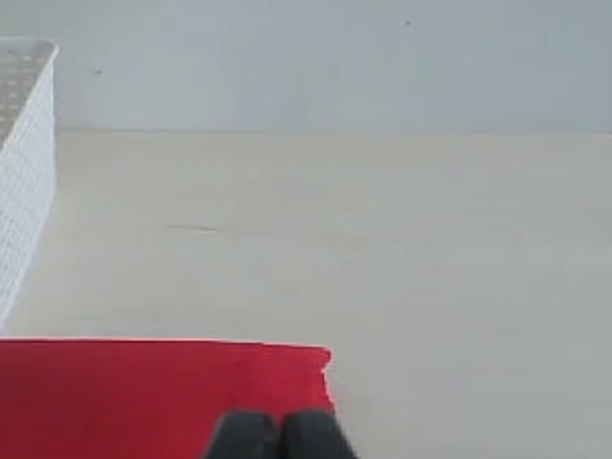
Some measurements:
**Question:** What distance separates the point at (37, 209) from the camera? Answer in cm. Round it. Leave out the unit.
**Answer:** 56

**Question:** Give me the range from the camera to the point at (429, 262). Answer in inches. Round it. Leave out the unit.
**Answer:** 22

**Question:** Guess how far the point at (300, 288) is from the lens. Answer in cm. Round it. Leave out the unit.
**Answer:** 53

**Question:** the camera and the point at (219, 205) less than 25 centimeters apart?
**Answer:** no

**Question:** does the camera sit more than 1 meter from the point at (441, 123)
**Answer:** no

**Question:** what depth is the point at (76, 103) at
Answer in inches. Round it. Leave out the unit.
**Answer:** 27

